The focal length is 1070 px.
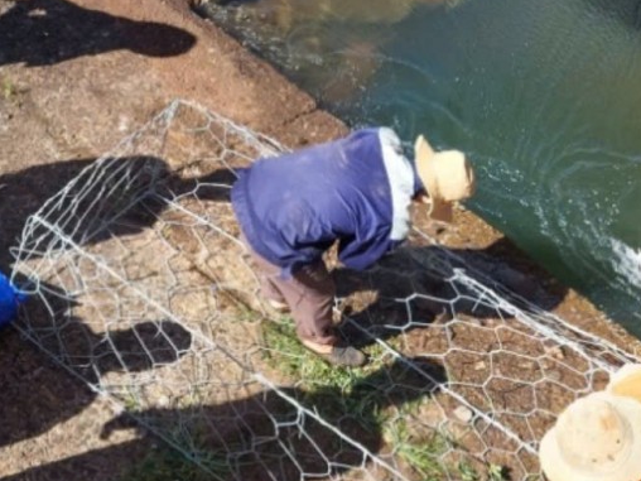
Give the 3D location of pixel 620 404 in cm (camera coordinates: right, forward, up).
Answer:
(84, 323, -46)

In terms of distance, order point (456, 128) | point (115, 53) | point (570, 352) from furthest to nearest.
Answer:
point (456, 128)
point (115, 53)
point (570, 352)

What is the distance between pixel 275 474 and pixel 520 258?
64.8 inches

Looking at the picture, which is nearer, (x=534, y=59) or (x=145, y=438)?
(x=145, y=438)

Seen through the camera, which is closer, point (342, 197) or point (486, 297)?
point (342, 197)

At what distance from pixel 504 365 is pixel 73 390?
1.69m

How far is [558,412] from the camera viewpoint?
4.29 m

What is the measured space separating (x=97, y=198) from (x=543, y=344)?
76.2 inches

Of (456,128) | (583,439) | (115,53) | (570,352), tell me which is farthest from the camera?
(456,128)

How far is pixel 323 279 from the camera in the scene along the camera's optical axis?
4066 millimetres

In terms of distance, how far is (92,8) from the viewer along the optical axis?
5711 mm

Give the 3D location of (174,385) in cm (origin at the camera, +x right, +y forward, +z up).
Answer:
(-55, 405, -54)

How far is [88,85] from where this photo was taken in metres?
5.22

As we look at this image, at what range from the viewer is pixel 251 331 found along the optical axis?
431cm

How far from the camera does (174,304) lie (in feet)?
14.2

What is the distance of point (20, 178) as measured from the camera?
468 centimetres

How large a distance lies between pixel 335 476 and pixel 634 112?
392 cm

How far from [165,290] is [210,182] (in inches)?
27.4

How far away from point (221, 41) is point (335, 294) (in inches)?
78.0

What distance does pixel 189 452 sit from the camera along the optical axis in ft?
12.7

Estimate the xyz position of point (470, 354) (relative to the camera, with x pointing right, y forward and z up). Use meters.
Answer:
(0.58, 4.41, -0.44)

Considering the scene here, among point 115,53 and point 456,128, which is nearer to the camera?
point 115,53

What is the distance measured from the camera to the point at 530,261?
4.93 meters
